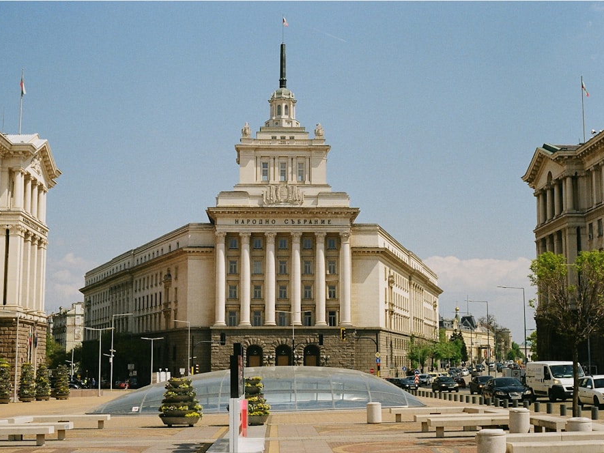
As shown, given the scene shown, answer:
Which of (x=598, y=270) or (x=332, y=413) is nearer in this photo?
(x=332, y=413)

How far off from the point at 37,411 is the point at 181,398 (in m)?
20.8

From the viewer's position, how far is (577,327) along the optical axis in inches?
1584

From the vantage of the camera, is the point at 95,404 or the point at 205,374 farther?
the point at 95,404

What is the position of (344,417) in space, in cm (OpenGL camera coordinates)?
(196, -885, -4310)

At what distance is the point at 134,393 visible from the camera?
48704 mm

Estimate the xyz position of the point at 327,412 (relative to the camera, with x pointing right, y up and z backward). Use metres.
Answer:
(1.30, -9.55, -47.74)

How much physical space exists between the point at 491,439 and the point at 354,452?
5.68 metres

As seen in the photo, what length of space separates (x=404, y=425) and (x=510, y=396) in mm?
22513

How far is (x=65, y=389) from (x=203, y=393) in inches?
1323

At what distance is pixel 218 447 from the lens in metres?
23.1

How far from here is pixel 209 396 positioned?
48218mm

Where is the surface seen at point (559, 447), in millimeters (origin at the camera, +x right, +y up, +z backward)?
(6067, -5206, -21850)

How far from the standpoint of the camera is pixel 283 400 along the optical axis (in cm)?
4927

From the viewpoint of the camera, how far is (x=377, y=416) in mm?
38246

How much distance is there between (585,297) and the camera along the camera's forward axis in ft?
143

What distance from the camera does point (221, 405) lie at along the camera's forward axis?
156ft

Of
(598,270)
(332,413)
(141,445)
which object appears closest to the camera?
(141,445)

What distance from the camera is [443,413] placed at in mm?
39835

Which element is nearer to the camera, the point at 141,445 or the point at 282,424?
the point at 141,445

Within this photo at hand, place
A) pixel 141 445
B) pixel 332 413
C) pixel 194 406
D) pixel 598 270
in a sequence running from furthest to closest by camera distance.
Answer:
pixel 598 270, pixel 332 413, pixel 194 406, pixel 141 445

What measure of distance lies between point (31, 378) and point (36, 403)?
4068 millimetres

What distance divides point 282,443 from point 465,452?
6.04 metres
